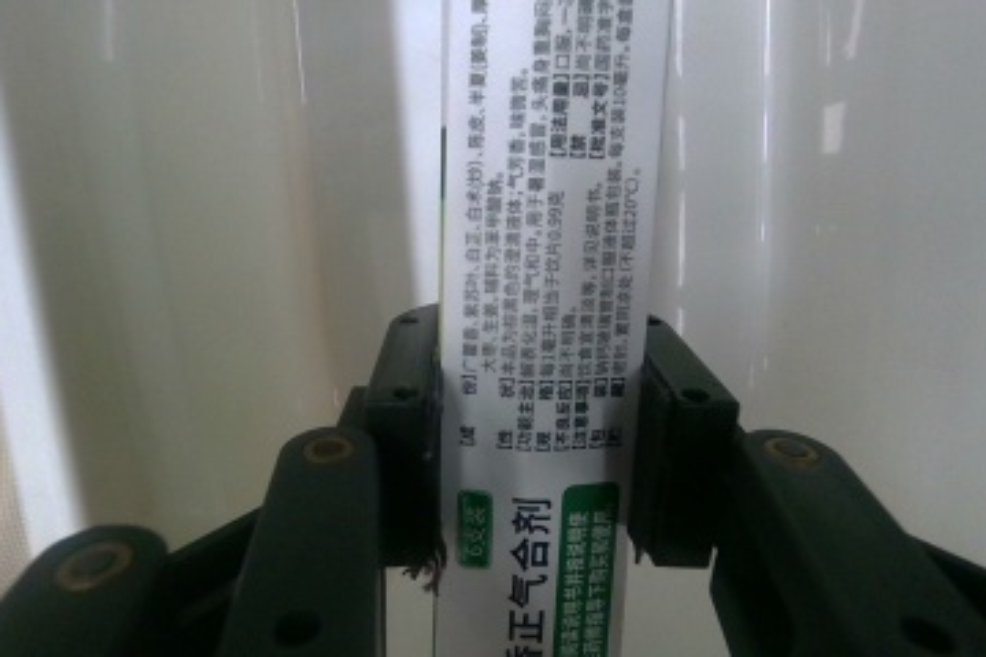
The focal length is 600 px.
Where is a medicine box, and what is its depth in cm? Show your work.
Location: (549, 206)
Opposite edges: (439, 326), (644, 330)
Size in pixels = √((644 - 439)² + (330 - 326)²) = 205 px
Actual size ≈ 2.8 cm
Depth = focal length × actual size / size in pixels = 600 × 2.8 / 205 = 8.2 cm
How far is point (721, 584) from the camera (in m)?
0.076
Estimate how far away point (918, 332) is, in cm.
21.3
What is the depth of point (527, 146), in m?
0.076
